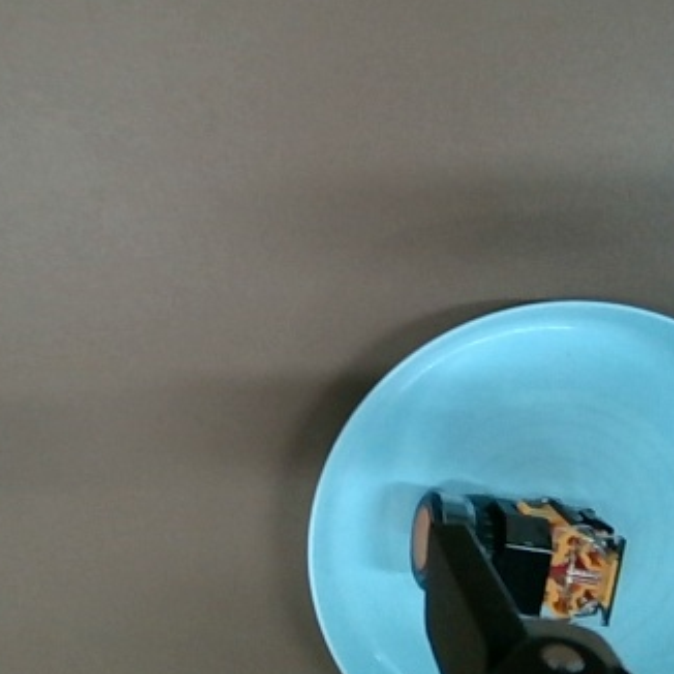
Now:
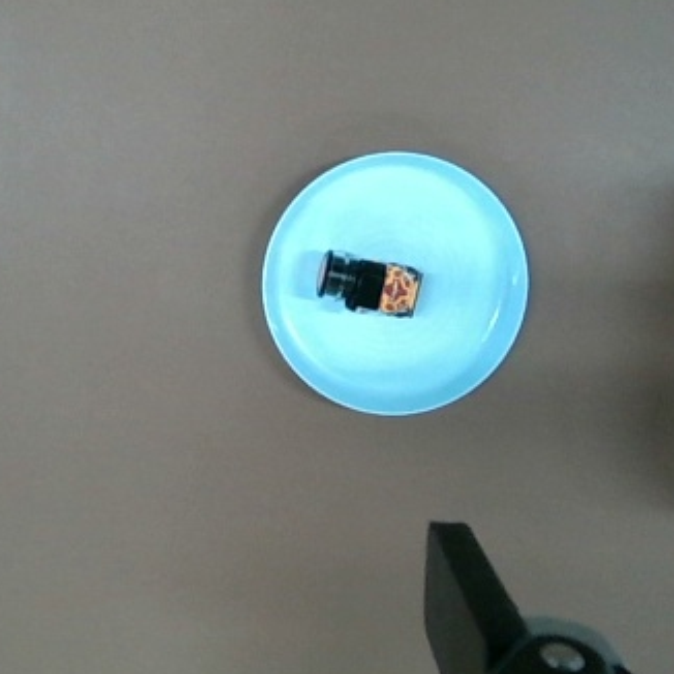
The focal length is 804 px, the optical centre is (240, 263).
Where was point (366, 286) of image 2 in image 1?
[516, 568]
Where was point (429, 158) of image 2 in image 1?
[621, 306]
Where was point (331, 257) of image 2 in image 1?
[439, 507]
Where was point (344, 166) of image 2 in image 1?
[452, 331]
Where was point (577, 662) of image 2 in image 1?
on the gripper
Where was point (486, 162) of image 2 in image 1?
out of view
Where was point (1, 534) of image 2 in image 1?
out of view
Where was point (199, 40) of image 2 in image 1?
[157, 102]
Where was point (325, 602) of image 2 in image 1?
out of view
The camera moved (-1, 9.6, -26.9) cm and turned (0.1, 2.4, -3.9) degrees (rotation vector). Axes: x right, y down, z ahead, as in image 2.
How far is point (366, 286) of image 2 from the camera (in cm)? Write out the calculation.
Same point in image 1: (516, 568)
Lens distortion: small
Corrected for the turn = (516, 568) rotated by (-0.1, -2.4, 3.9) degrees = (458, 582)
Shift in y = 582 - 286 = 296 px
Pixels from centre = 582 - 263 = 319 px
Depth = (focal length * move down - pixels from centre * move ahead) / shift = (804 * 9.6 - 319 * (-26.9)) / 296 = (7718.4 - (-8581.1)) / 296 = 16299.5 / 296 = 55.1 cm
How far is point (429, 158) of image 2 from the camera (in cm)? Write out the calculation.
Same point in image 1: (621, 306)
Lens distortion: small
Corrected for the turn = (621, 306) rotated by (-0.1, -2.4, 3.9) degrees = (577, 331)
Shift in y = 331 - 158 = 173 px
Pixels from centre = 331 - 263 = 68 px
Depth = (focal length * move down - pixels from centre * move ahead) / shift = (804 * 9.6 - 68 * (-26.9)) / 173 = (7718.4 - (-1829.2)) / 173 = 9547.6 / 173 = 55.2 cm
